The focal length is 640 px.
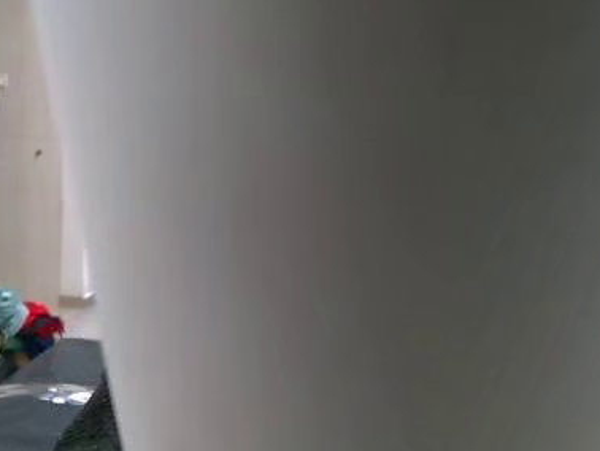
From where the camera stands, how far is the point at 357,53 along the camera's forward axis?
4.1 cm

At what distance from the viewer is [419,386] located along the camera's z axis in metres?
0.049

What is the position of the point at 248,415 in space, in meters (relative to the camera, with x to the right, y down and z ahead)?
(-0.004, 0.015, 0.051)

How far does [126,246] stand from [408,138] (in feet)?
0.077

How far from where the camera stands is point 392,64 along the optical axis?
42 mm

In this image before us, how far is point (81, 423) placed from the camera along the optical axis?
0.249ft

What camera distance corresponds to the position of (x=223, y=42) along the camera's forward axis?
0.139ft

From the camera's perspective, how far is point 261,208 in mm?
45

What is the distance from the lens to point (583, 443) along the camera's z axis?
2.11 inches

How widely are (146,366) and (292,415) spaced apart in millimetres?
13

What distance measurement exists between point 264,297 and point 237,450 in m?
0.015

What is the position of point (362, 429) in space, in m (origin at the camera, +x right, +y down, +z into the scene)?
(0.005, 0.016, 0.051)

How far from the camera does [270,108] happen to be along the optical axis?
0.043m

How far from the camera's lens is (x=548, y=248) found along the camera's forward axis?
4.6 centimetres

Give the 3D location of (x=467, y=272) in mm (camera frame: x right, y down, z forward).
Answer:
(12, 3, 46)

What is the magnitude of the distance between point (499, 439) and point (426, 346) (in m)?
0.011

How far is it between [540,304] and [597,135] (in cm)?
1.2
